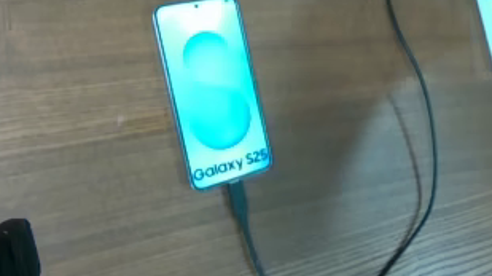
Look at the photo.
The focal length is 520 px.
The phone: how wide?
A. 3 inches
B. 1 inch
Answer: A
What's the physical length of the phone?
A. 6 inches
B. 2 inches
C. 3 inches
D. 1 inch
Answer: A
